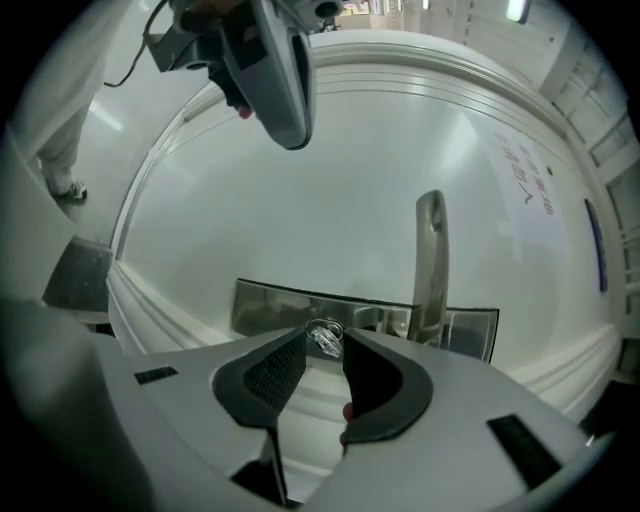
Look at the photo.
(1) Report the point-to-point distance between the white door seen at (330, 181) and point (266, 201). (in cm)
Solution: Around 9.4 centimetres, point to point.
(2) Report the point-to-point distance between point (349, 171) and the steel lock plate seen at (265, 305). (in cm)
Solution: Around 20.1 centimetres, point to point.
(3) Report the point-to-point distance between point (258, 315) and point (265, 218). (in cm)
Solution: Around 12.5 centimetres, point to point.
